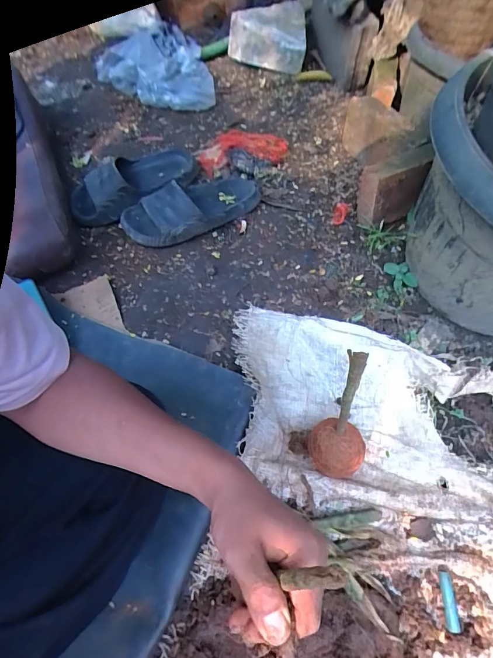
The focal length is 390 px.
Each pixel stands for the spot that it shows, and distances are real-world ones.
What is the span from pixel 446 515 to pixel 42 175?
83.6 cm

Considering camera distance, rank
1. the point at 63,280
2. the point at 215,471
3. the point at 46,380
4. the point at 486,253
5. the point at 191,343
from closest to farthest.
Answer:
the point at 215,471
the point at 46,380
the point at 486,253
the point at 191,343
the point at 63,280

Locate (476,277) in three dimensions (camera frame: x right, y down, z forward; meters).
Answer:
(0.305, -0.069, 0.519)

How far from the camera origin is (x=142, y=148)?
88.4cm

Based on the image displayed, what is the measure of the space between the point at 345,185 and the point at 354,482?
1.958 feet

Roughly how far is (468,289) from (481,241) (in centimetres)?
9.0

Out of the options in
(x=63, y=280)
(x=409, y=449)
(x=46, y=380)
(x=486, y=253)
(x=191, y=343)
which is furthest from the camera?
(x=63, y=280)

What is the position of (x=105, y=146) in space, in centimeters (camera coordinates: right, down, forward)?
(-32.0, -41.5, 88.7)

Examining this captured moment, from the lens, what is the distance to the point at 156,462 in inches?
13.50

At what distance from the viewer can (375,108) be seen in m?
0.783

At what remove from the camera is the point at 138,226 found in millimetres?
741

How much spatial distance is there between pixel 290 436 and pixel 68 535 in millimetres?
303

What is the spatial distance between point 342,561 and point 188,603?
0.189 meters

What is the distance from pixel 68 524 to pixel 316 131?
3.030 feet

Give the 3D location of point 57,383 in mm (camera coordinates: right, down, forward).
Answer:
(-182, 53, 376)

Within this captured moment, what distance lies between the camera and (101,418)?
362mm

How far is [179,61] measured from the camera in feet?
3.277

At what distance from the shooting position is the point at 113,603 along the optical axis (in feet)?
1.501

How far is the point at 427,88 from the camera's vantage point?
70.0 centimetres

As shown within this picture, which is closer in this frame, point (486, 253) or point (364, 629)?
point (364, 629)

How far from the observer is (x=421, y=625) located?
45.7 centimetres

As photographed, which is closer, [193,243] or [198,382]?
[198,382]

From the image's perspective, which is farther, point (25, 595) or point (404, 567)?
point (404, 567)
